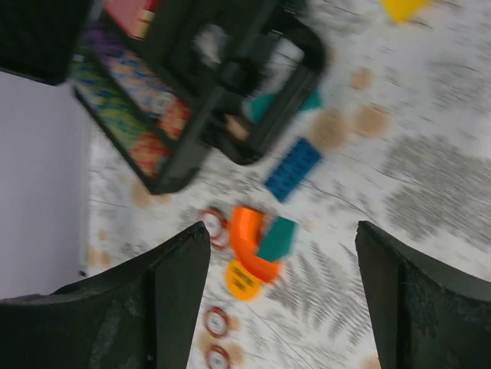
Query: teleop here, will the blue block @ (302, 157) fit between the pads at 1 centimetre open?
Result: No
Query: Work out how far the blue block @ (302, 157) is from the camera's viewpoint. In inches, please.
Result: 12.6 inches
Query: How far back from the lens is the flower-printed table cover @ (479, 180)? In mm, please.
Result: 259 millimetres
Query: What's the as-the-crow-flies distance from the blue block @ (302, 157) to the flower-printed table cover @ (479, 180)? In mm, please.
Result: 150 millimetres
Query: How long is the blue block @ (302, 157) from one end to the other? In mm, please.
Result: 62 millimetres
